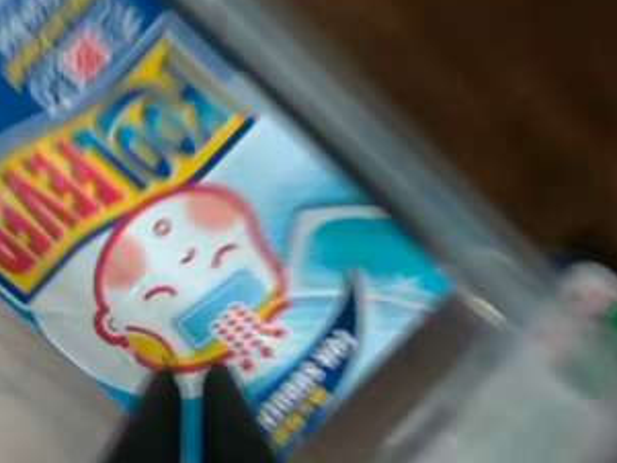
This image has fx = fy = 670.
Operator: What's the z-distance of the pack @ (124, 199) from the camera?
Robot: About 18.8 centimetres.
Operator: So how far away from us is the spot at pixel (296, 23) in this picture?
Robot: The spot at pixel (296, 23) sits about 22.6 centimetres away.
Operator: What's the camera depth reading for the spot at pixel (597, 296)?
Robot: Maybe 24.4 centimetres.
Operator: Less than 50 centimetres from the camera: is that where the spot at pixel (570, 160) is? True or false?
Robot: true
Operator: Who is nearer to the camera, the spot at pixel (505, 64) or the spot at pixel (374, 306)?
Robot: The spot at pixel (374, 306) is the nearer one.
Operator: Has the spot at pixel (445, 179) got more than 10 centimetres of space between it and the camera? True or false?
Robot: true
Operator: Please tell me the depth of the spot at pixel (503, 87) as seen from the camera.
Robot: I'd say 24.4 centimetres.
